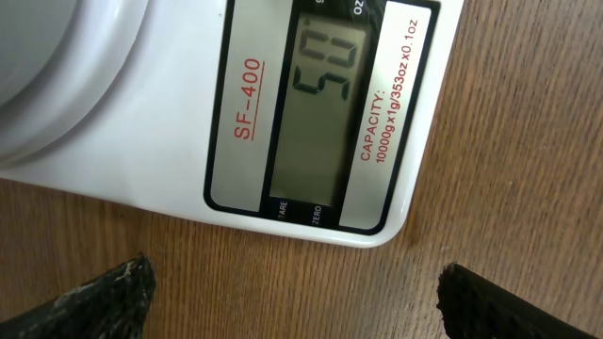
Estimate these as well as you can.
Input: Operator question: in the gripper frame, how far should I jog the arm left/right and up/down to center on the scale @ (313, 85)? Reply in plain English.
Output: To center the scale @ (313, 85) on the tool axis, the gripper moves 0.4 cm right and 5.6 cm up.
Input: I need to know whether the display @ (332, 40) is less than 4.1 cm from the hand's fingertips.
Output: no
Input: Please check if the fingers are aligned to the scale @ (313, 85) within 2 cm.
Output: no
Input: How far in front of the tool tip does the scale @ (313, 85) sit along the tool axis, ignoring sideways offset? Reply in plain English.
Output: The scale @ (313, 85) lies ahead of the gripper tips, along the gripper axis, by 1.7 cm.
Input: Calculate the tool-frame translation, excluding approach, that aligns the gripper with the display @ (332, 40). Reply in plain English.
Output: The alignment correction needed for the display @ (332, 40) in the end effector's frame is 0.9 cm right and 6.7 cm up.
